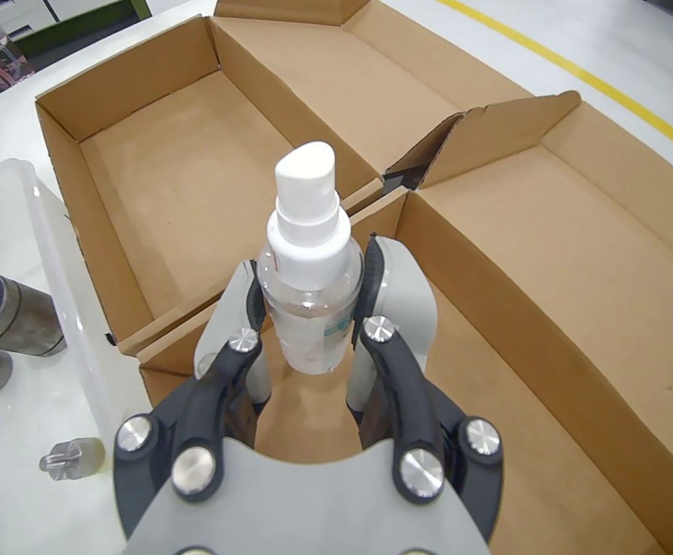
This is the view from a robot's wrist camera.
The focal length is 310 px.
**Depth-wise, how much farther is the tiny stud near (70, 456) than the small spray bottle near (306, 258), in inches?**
3.4 in

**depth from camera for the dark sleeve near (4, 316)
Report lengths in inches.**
7.5 in

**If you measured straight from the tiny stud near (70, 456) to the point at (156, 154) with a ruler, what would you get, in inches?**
11.5 in

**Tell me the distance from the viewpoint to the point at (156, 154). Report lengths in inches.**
12.6 in

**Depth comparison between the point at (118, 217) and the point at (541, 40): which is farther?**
The point at (541, 40)

